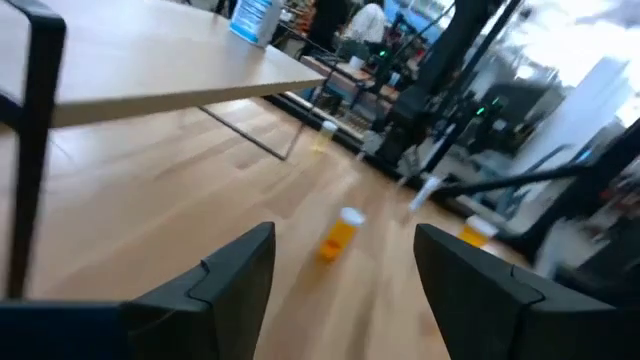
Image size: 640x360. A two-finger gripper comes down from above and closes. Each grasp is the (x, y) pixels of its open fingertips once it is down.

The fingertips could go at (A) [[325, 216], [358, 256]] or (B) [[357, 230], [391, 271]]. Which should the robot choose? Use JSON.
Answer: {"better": "A", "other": "misses"}

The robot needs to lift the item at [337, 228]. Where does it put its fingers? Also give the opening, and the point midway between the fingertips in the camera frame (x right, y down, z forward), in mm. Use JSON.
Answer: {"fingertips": [[322, 223], [356, 247]], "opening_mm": 47, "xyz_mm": [19, 59, 365]}

